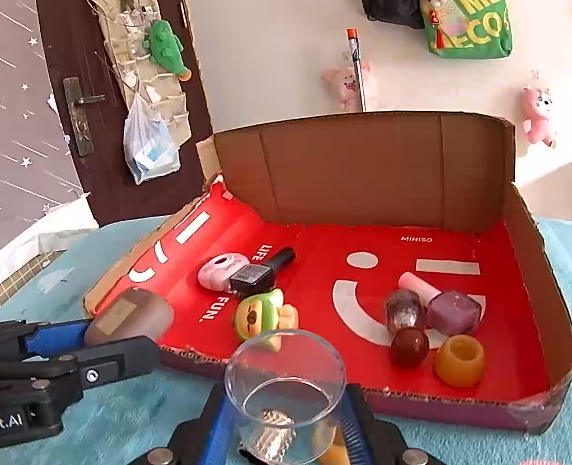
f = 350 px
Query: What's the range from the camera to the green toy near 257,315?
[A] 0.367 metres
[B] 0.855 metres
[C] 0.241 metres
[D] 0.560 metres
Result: C
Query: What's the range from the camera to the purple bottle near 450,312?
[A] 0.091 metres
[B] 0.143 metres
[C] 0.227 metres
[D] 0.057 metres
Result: C
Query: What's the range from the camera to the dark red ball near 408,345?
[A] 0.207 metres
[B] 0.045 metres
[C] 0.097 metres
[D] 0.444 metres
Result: A
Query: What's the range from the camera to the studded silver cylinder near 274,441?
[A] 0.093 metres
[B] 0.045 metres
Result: A
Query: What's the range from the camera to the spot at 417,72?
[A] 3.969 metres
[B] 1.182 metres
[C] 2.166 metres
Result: B
